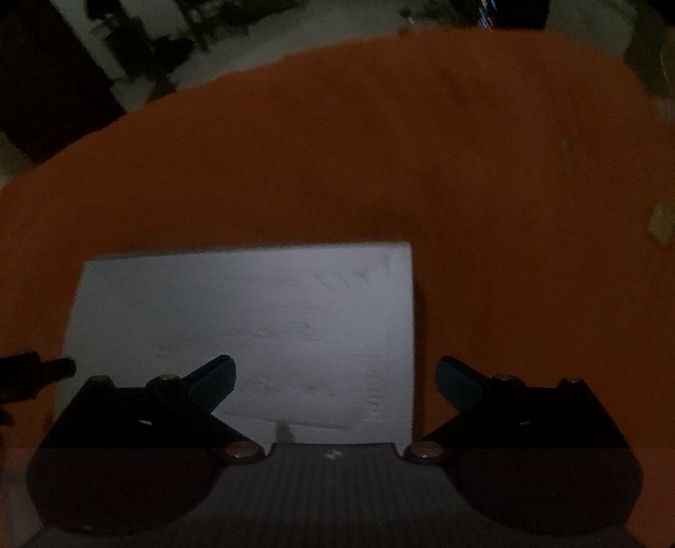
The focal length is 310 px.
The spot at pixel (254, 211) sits 253 mm from the camera.
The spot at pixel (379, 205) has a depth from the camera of 233 mm.
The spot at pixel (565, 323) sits 175 mm from the camera.
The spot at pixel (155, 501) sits 38 mm from the camera.
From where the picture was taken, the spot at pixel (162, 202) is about 285 mm away.
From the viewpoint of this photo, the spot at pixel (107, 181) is 334 mm away.
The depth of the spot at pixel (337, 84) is 304 mm.
